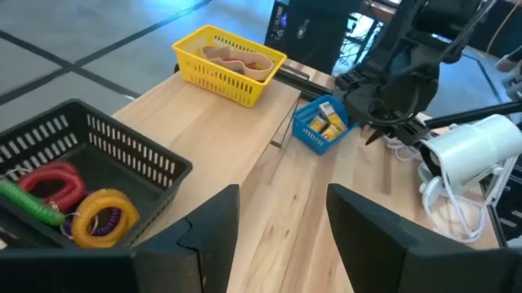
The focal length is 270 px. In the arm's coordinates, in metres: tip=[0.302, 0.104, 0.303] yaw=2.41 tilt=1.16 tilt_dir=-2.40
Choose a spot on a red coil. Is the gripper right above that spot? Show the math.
Red coil: at (51, 183)
Spot straight below the gripper: below the image
Gap right in the image ≈ -0.191 m
Gap up in the image ≈ 0.096 m
Image right, in the arm's axes = (cos(yaw), sin(yaw)) = (cos(2.41), sin(2.41)) = (-0.744, 0.668)
Image up, in the arm's axes = (-sin(yaw), cos(yaw)) = (-0.668, -0.744)
Move = gap right × image right + gap up × image up = -0.191 × (-0.744, 0.668) + 0.096 × (-0.668, -0.744) = (0.078, -0.199) m
Goal = tip + move = (0.302, 0.104) + (0.078, -0.199) = (0.380, -0.095) m
Distance to move = √(0.078² + (-0.199)²) = 0.214 m
Lined up (within 0.02 m)? 0.214 ≥ 0.02, so no
